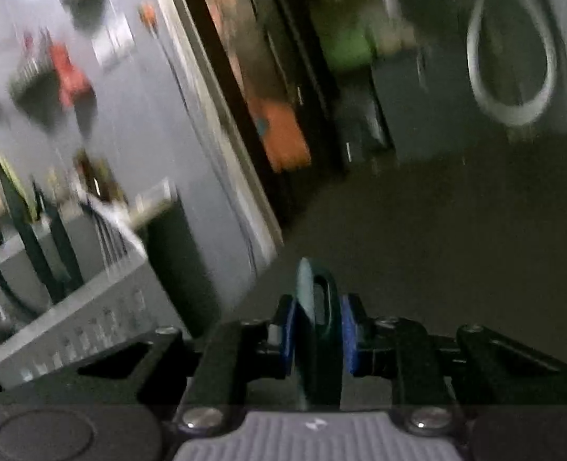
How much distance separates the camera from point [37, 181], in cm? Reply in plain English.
The distance between the lens and point [37, 181] is 126.2 cm.
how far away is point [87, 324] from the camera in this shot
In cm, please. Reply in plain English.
In camera coordinates, point [87, 324] has a depth of 18.4 cm.
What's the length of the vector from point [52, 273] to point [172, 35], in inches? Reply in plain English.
The distance separating point [52, 273] and point [172, 35] is roughly 36.5 in.
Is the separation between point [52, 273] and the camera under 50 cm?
Yes
